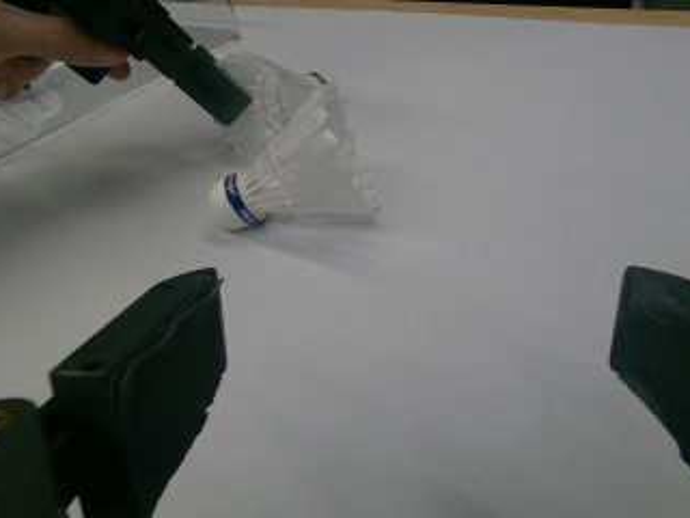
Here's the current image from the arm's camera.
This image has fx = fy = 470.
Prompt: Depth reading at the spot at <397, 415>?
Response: Approx. 0.152 metres.

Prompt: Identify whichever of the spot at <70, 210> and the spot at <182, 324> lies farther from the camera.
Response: The spot at <70, 210>.

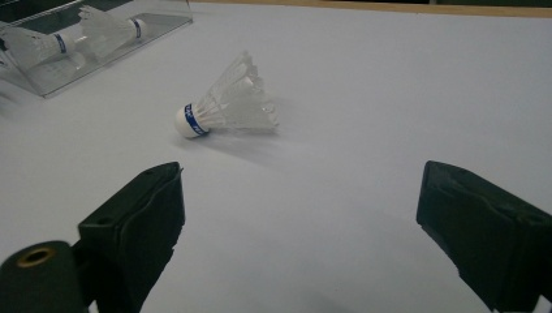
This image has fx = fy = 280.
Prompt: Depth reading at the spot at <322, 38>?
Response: Approx. 0.352 metres.

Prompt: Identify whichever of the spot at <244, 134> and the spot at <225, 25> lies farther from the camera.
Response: The spot at <225, 25>.

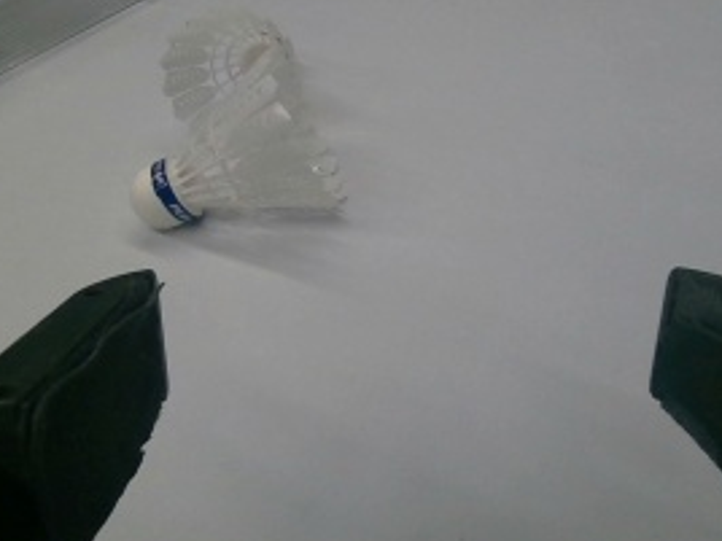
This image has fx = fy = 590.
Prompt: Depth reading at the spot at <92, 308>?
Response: Approx. 0.075 metres.

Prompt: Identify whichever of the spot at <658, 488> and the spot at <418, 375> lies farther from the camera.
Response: The spot at <418, 375>.

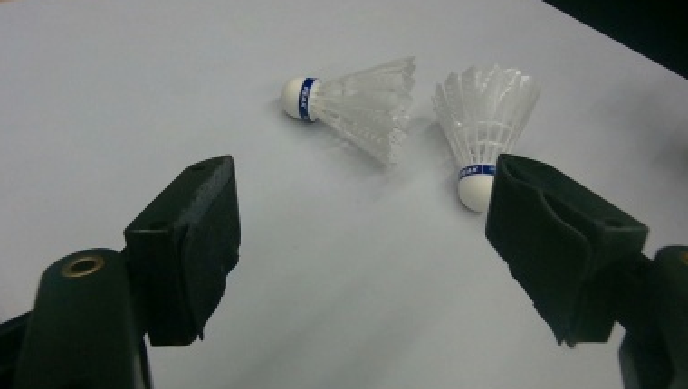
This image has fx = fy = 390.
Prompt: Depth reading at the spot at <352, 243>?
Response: Approx. 0.210 metres.

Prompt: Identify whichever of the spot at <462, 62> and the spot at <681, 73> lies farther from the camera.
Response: The spot at <681, 73>.

